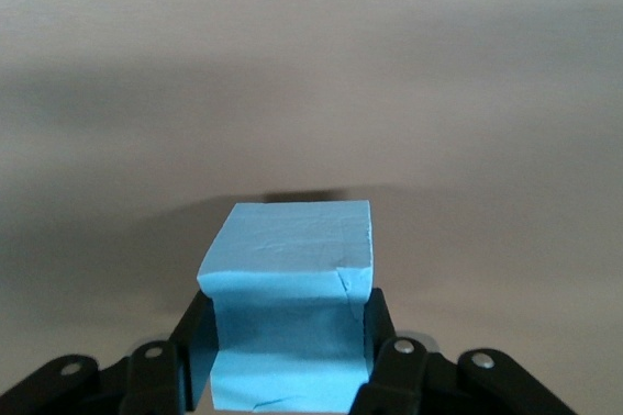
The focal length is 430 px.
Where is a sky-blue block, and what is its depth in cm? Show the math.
Position in the image: (287, 271)
Edges: (215, 306), (363, 306)
Size in pixels = 363 - 215 = 148 px
True size ≈ 5.1 cm
Depth = focal length × true size / size in pixels = 430 × 5.1 / 148 = 14.8 cm
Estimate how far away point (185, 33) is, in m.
0.191
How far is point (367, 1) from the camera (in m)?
0.188
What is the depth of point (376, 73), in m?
0.199
